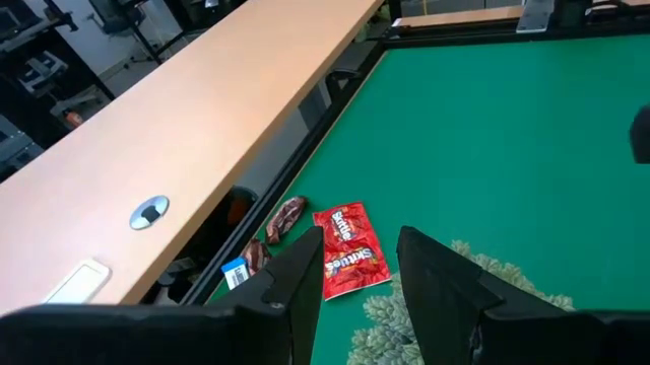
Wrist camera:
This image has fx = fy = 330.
Prompt: Determine whether the surface at <23, 27> is positioned farther from the camera than the red packet at pixel <350, 251>.
Response: Yes.

Prompt: Determine whether the surface at <274, 92> is positioned farther from the camera than the blue-white wrapper at pixel <236, 273>.
Response: Yes.

Prompt: Determine whether the surface at <454, 63> is positioned farther from the camera than the surface at <350, 220>.
Response: Yes.

Prompt: Determine whether the surface at <308, 134> is positioned farther from the camera than the surface at <130, 166>.
Response: No.

Prompt: What's the camera's distance to the surface at <564, 59>?
Response: 55.8 cm.

Prompt: Determine the distance from the blue-white wrapper at pixel <236, 273> to the red packet at pixel <350, 251>.
Response: 15.9 cm.

Prompt: How much distance lies between the surface at <274, 92> and the surface at <350, 220>, point to point?
Response: 43.3 cm.

